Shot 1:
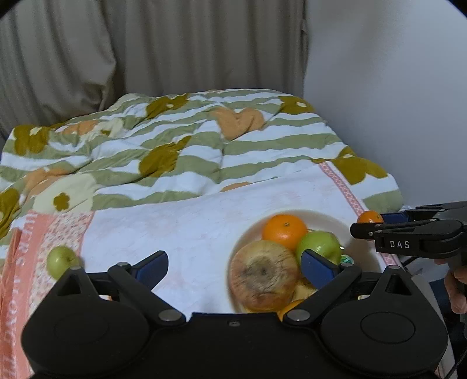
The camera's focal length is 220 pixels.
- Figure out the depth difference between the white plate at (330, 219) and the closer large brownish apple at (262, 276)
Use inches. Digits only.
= 3
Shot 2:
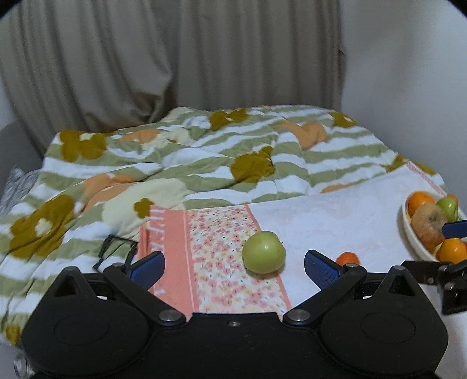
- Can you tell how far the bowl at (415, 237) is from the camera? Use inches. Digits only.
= 10
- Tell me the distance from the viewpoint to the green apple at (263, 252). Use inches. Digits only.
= 10
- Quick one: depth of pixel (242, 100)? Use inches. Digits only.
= 52
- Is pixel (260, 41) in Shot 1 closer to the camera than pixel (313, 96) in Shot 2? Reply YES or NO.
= YES
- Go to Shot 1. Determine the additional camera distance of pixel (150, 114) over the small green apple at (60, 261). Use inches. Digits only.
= 28
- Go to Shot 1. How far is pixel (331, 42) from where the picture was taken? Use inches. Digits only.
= 31
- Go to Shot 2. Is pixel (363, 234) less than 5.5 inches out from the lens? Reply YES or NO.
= NO
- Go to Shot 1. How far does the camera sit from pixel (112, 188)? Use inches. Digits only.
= 25
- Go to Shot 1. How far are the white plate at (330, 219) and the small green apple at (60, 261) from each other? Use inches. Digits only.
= 15
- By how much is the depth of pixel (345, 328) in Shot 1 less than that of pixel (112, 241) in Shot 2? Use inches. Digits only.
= 21
